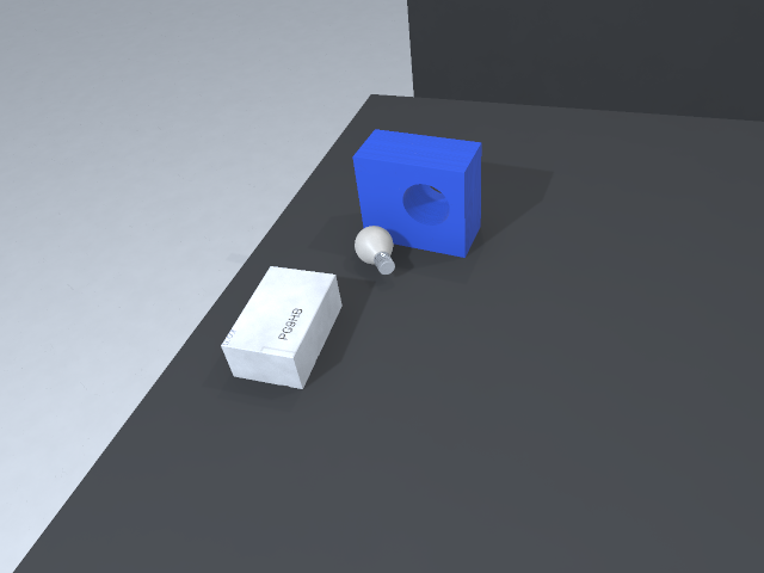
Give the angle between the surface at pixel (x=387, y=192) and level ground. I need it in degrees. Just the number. 90
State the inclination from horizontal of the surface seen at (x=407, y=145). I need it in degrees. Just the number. 0
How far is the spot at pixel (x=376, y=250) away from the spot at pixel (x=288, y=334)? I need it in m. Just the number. 0.14
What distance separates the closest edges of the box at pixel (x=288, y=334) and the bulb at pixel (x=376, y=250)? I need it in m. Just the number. 0.05
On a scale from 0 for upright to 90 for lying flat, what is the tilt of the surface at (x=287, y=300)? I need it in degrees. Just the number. 90
